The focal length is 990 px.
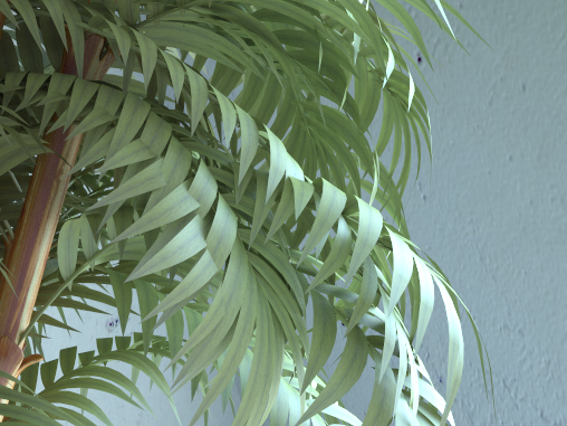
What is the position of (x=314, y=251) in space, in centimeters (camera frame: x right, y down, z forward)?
(6, 8, 205)

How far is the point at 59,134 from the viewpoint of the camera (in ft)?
2.31

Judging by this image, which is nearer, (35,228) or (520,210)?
(35,228)

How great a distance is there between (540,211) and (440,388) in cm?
49

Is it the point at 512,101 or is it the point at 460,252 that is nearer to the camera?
the point at 512,101

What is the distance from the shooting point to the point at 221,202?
0.54 m

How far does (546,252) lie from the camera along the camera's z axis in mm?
1672

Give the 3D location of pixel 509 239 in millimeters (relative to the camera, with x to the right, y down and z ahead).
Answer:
(383, 47, 1712)

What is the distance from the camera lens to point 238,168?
1.92ft

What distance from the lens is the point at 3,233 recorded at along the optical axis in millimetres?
744

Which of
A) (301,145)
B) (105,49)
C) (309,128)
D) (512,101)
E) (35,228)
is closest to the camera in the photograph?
(35,228)

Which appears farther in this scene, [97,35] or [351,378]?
[97,35]

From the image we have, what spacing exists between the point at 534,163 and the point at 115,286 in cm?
108

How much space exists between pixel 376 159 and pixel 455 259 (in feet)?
3.52

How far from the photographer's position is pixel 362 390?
213 cm

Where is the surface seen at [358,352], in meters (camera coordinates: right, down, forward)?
(0.04, 0.08, 0.56)

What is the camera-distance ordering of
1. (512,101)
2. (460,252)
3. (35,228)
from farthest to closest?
(460,252), (512,101), (35,228)

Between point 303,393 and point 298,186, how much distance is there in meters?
0.11

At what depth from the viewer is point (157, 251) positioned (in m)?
0.53

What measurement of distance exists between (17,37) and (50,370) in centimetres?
28

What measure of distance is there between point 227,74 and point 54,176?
0.19 m

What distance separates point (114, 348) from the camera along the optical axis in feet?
7.06

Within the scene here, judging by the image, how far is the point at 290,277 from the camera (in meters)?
0.56
